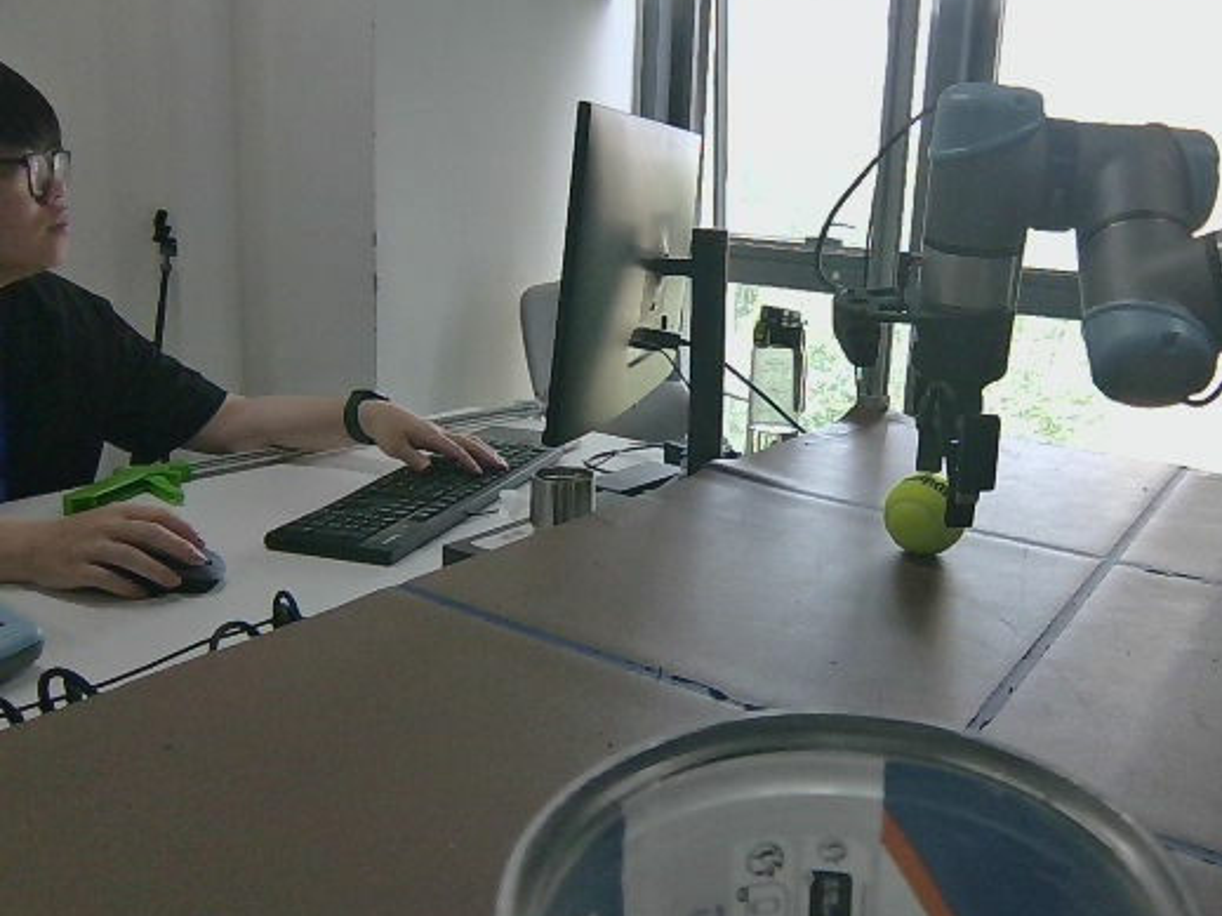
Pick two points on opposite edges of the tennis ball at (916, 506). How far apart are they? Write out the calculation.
Actual size ≈ 6.3 cm
Opposite edges: (906, 478), (934, 554)
Size in the image = √((934 - 906)² + (554 - 478)²) = 81 px
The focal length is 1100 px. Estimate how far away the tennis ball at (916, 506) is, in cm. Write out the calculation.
Depth = focal length × actual size / size in the image = 1100 × 6.3 / 81 = 85.6 cm
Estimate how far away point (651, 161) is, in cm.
116.7
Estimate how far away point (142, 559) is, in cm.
94.7
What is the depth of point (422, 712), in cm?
58.6
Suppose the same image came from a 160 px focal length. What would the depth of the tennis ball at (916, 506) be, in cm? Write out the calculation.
Depth = focal length × actual size / size in the image = 160 × 6.3 / 81 = 12.4 cm
